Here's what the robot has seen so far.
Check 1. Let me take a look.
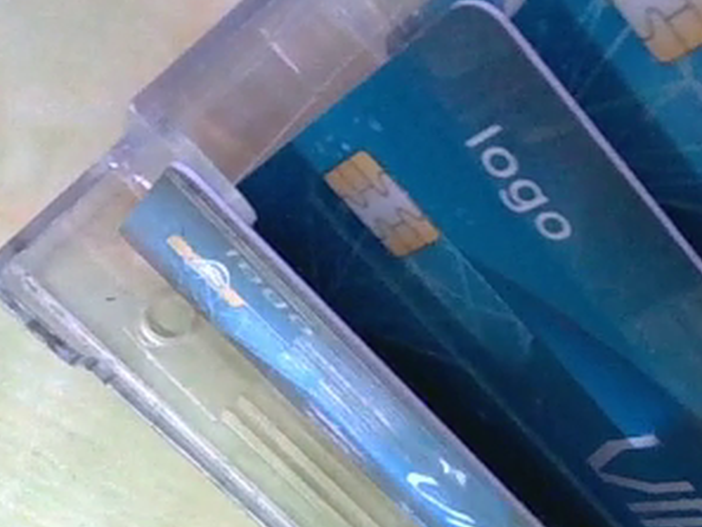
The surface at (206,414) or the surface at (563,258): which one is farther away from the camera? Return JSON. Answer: {"result": "surface at (206,414)"}
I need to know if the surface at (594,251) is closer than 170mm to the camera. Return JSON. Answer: {"result": true}
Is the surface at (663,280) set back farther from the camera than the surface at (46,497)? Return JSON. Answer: {"result": false}
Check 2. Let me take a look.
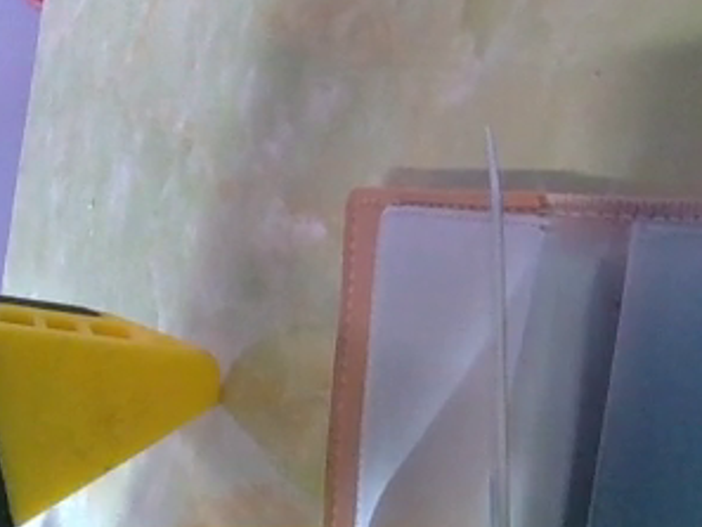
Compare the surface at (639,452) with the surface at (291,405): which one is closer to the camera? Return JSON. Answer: {"result": "surface at (639,452)"}
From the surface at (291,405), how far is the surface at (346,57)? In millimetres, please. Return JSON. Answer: {"result_mm": 81}
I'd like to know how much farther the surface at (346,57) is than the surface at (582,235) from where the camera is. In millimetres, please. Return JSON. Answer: {"result_mm": 79}
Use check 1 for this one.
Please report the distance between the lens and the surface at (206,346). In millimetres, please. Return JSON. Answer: {"result_mm": 136}
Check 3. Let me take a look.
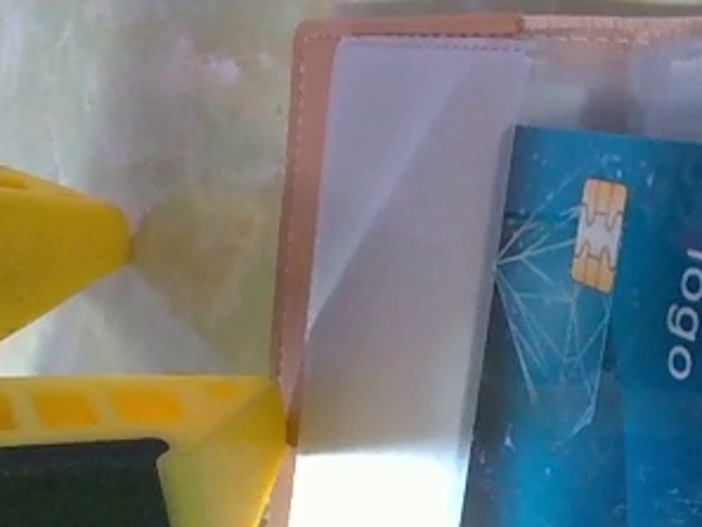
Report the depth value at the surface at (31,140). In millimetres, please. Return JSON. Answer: {"result_mm": 322}
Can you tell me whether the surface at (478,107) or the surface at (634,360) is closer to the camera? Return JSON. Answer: {"result": "surface at (634,360)"}
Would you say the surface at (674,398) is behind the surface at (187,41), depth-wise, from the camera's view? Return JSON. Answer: {"result": false}
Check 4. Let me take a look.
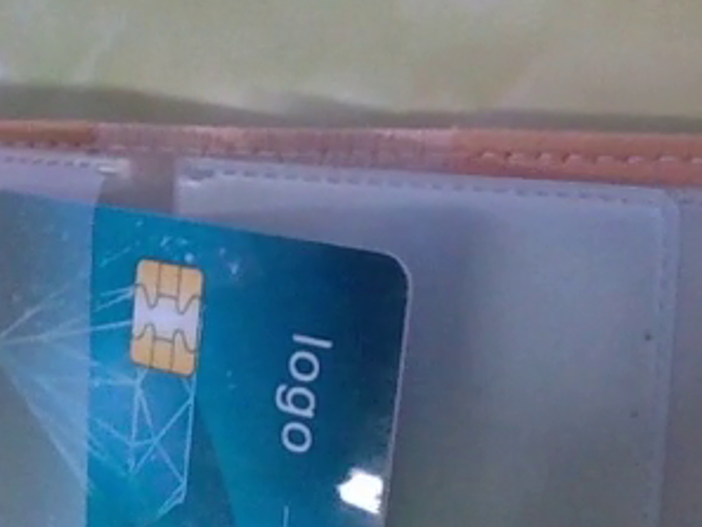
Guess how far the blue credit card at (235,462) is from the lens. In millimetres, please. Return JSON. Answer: {"result_mm": 105}
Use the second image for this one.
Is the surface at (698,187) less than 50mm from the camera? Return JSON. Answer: {"result": false}
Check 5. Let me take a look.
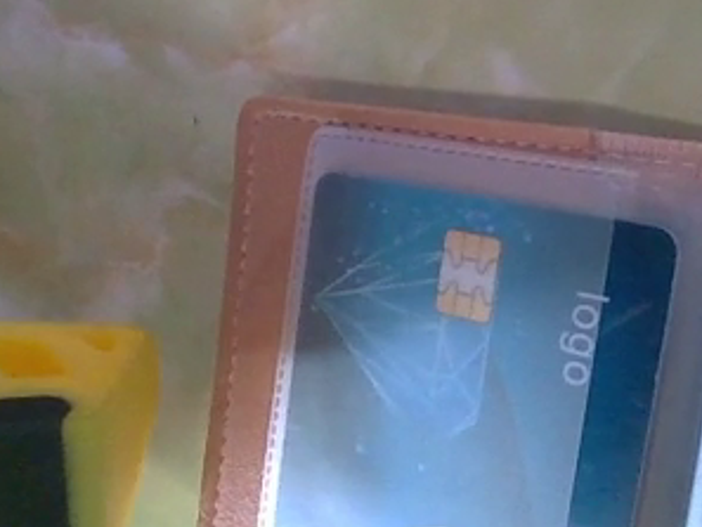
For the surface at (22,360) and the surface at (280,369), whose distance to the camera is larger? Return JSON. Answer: {"result": "surface at (280,369)"}
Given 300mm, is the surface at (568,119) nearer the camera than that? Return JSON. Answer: {"result": true}
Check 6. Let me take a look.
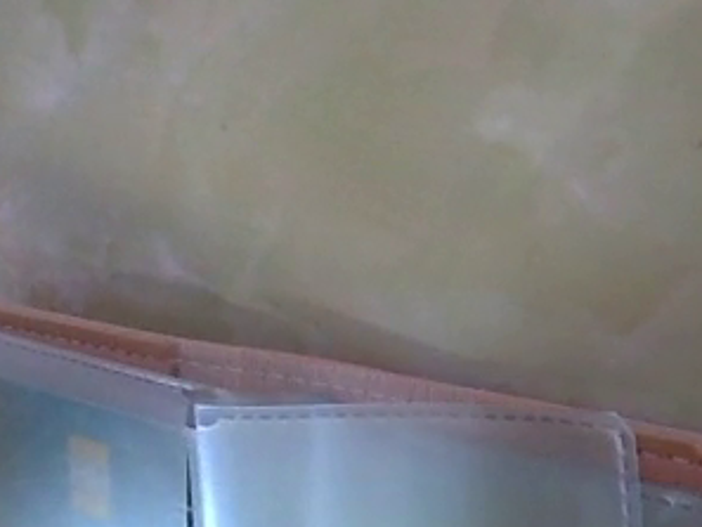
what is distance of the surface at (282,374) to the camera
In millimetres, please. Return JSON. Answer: {"result_mm": 115}
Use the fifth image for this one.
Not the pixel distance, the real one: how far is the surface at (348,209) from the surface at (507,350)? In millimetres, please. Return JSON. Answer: {"result_mm": 34}
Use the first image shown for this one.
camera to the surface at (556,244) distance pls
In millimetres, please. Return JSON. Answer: {"result_mm": 77}
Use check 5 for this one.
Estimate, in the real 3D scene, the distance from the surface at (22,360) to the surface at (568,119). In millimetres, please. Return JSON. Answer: {"result_mm": 76}
